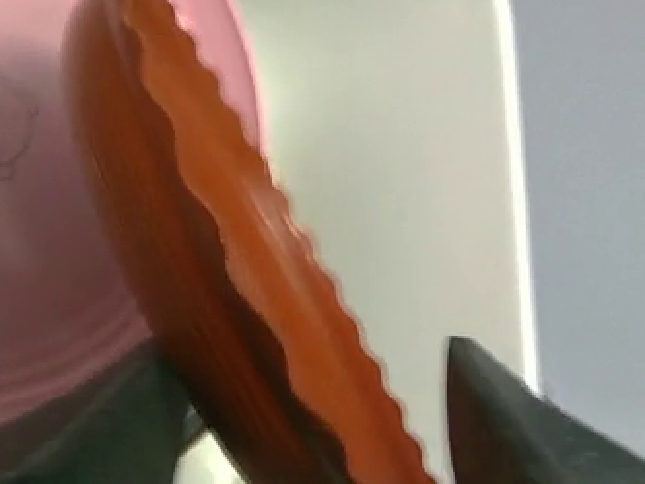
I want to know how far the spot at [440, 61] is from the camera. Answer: That's 35.5 centimetres.
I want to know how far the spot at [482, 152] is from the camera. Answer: That's 33.6 centimetres.
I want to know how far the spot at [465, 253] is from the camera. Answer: That's 33.2 centimetres.
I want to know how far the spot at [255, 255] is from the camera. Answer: That's 11.4 centimetres.
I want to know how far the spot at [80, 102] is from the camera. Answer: That's 12.2 centimetres.
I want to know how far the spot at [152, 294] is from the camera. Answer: That's 12.3 centimetres.
